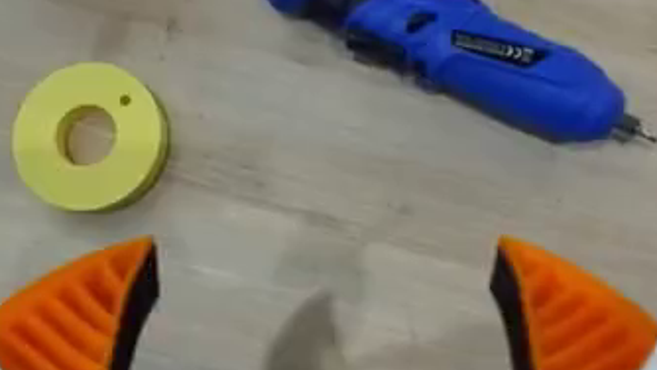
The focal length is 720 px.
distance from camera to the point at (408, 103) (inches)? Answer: It's about 17.1 in away.
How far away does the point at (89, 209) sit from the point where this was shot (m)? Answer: 0.417 m from the camera.
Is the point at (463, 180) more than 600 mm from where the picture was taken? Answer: no
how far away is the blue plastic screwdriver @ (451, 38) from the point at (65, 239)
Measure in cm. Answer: ~25.3 cm
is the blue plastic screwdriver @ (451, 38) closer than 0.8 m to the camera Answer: yes
